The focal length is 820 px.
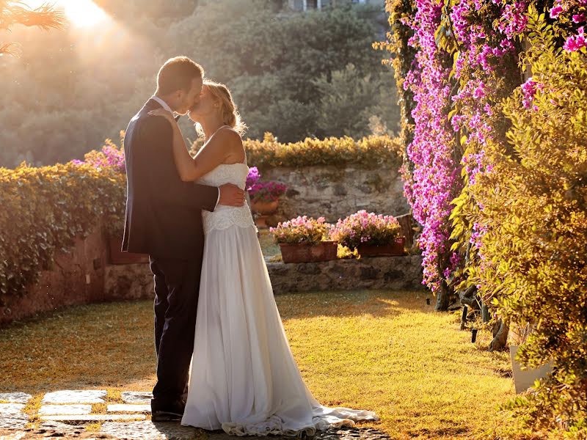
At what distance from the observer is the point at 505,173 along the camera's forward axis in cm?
319

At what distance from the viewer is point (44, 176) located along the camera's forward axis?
868 centimetres

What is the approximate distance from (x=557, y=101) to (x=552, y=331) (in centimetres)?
86

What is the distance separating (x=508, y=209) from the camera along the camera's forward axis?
3083 mm

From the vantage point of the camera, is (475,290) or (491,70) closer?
(491,70)

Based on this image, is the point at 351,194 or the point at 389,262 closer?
the point at 389,262

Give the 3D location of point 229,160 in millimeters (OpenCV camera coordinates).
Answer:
(-349, -321, 4477)

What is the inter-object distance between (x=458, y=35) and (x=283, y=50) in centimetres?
2526

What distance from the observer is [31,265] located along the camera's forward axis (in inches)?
323

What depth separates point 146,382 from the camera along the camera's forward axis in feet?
18.4

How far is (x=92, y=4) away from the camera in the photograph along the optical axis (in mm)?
31404

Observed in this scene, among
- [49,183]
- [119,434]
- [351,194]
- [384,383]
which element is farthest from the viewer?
[351,194]

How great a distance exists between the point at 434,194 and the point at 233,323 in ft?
12.3

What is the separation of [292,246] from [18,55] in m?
5.03

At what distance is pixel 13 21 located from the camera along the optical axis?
5261mm

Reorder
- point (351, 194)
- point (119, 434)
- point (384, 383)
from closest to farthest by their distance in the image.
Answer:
point (119, 434) → point (384, 383) → point (351, 194)

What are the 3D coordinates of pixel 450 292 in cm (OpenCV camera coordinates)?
(162, 75, 850)

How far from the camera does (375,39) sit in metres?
30.6

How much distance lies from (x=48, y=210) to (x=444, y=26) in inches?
187

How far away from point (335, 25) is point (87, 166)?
21.8m

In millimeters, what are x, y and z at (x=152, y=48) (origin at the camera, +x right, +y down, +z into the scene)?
(-5183, -6287, 30259)

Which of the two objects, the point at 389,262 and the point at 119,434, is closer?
the point at 119,434

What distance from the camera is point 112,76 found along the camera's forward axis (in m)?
29.0
